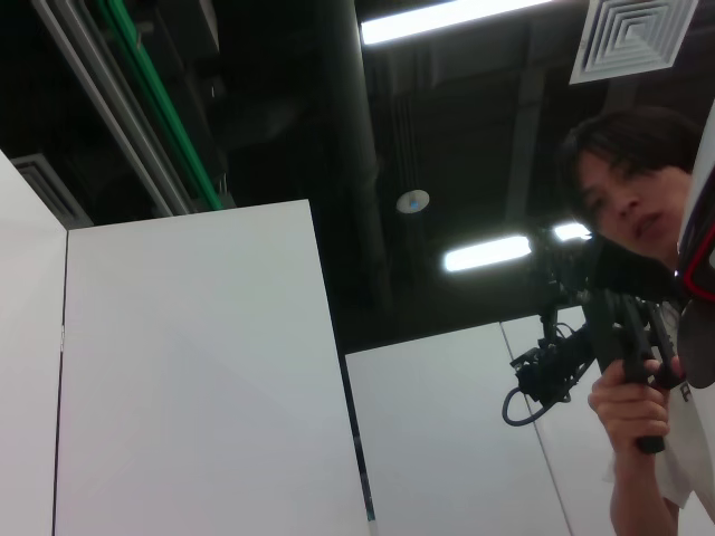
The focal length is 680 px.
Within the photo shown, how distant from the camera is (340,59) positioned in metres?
2.453

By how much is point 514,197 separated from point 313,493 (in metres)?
3.325

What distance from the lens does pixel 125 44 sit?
201.0 cm

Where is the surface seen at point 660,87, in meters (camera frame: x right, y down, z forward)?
(1.512, -0.897, 3.344)

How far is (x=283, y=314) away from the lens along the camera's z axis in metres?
0.976

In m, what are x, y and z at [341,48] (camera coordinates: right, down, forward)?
(-0.030, -0.791, 2.418)

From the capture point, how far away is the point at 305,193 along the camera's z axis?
3402 millimetres

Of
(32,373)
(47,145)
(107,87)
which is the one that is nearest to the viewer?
(32,373)

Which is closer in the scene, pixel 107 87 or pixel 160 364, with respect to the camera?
pixel 160 364

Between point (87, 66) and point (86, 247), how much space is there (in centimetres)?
118.5

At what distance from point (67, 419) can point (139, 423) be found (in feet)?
0.304

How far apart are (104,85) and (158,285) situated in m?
1.282

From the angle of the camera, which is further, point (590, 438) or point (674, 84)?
point (674, 84)

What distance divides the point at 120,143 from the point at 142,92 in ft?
0.606

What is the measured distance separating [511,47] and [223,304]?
2.254m

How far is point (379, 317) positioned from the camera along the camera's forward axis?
4272mm

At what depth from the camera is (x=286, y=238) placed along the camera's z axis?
104.0cm

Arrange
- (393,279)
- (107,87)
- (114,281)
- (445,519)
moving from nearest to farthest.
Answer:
(114,281)
(445,519)
(107,87)
(393,279)

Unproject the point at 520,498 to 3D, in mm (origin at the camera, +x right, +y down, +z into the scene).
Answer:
(338, 453, 1365)

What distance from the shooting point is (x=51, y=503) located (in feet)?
2.798

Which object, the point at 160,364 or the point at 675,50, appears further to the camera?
the point at 675,50

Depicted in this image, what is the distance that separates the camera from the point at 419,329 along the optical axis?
13.874 ft

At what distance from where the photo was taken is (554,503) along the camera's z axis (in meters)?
1.361
